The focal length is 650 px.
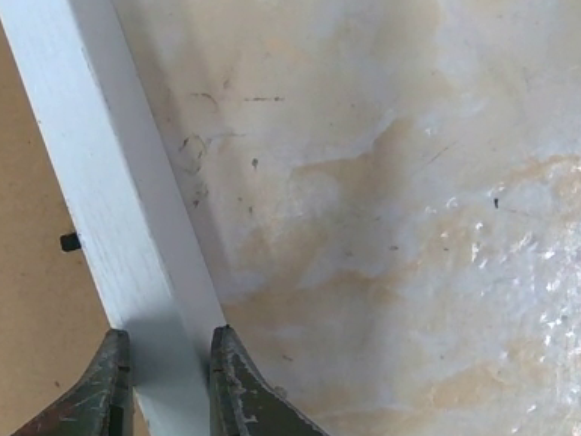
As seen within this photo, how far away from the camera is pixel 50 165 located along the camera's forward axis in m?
0.164

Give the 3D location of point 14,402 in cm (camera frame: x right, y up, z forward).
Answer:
(-7.5, -5.0, 16.6)

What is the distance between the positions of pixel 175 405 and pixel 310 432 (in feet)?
0.215

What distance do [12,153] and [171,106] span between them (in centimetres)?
4.4

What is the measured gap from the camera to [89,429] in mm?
84

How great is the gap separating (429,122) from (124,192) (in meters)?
0.069

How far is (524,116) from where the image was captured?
0.148 meters

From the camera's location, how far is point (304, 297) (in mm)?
160

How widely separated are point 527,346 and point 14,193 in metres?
0.130

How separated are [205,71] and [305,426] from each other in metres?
0.097

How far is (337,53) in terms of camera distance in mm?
154

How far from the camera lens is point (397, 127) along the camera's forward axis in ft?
0.501

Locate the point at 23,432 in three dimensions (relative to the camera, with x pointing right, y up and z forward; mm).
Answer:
(-36, -29, 83)

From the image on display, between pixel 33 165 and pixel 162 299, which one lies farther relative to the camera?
pixel 33 165

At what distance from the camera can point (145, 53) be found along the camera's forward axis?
0.163 meters

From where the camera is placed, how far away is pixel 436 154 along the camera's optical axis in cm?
15.2

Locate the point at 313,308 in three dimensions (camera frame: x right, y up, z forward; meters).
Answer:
(0.005, -0.022, 0.160)

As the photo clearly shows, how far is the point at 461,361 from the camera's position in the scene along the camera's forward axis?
0.506 feet
